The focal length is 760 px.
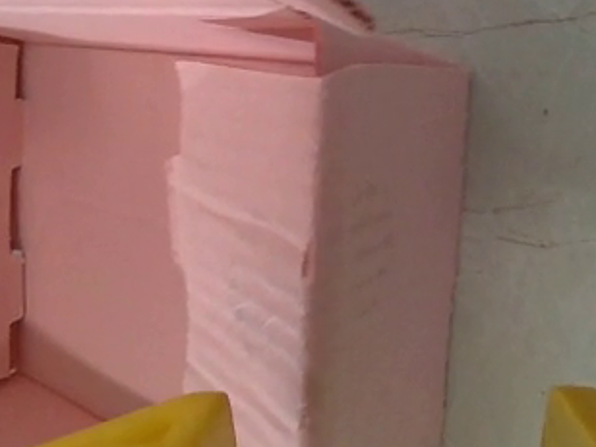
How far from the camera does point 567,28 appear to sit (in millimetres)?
115

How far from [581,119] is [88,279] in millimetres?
140

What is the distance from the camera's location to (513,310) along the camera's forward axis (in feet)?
0.423

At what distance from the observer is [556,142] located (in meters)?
0.119

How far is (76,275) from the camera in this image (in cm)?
21.3

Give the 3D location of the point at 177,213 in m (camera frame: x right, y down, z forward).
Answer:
(-0.020, -0.002, 0.129)

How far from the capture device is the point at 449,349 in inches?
5.48

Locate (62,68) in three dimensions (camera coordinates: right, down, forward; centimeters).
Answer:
(-6.2, -4.1, 20.5)

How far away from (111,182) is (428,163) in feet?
0.333

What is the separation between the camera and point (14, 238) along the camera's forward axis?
23.3 centimetres

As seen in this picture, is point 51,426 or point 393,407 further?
point 51,426

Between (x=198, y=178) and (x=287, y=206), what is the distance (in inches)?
0.84

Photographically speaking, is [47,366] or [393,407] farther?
[47,366]

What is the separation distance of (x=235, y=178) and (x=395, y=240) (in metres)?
0.026

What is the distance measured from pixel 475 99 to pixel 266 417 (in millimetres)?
62

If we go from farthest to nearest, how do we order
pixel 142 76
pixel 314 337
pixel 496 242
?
pixel 142 76 → pixel 496 242 → pixel 314 337

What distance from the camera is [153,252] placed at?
18.8 centimetres

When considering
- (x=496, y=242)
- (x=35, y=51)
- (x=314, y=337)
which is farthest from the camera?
(x=35, y=51)

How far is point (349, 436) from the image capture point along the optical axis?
0.119m

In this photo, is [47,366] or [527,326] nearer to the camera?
[527,326]

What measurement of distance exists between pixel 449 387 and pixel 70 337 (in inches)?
4.68

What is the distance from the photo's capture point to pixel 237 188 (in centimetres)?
11.5

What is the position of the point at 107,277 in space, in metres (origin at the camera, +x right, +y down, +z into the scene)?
(-0.048, 0.013, 0.203)
